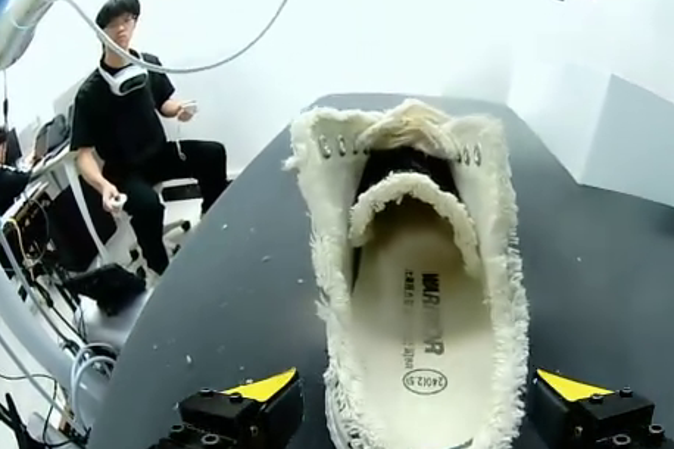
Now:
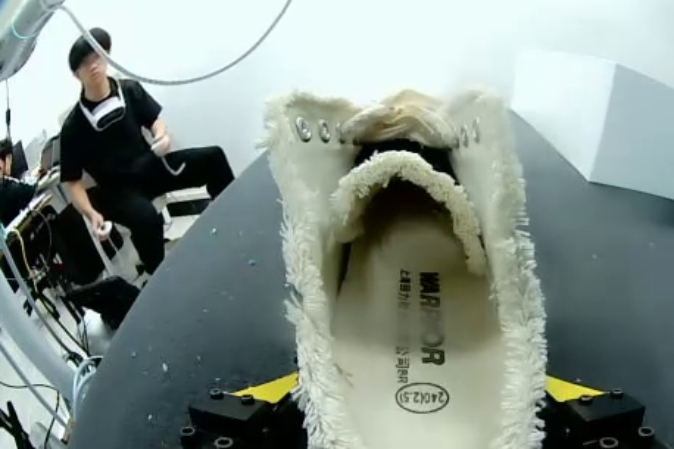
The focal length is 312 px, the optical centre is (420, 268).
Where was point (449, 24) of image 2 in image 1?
[450, 16]
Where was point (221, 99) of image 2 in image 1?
[220, 86]
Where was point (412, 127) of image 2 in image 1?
[418, 138]
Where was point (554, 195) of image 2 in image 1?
[545, 198]
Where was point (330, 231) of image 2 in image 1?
[349, 241]
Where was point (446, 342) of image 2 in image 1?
[444, 335]
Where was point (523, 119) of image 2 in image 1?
[520, 119]
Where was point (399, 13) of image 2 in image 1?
[400, 5]
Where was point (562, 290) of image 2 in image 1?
[548, 290]
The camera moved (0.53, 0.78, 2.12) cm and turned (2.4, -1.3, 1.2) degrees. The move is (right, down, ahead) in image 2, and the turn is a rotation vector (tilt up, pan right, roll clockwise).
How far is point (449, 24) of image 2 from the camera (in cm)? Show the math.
Match in image 1: (450, 16)
Lens distortion: too large to triangulate
Depth by eye ≈ 106.7 cm
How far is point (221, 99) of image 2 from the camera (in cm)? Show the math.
Match in image 1: (220, 86)
Lens distortion: too large to triangulate
Depth by eye ≈ 120.1 cm
